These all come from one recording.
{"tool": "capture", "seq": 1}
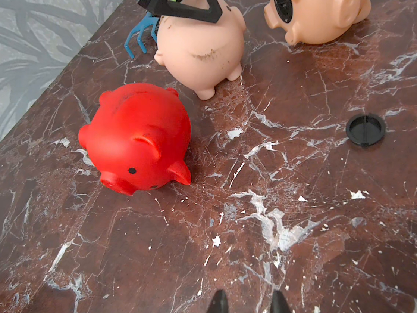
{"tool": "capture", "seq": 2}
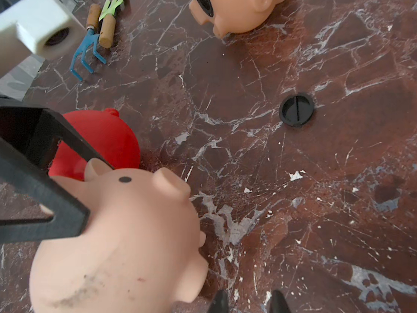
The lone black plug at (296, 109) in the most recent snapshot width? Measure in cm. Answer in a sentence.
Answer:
Width-wise, the lone black plug at (296, 109) in the most recent snapshot comes in at 3.6 centimeters.
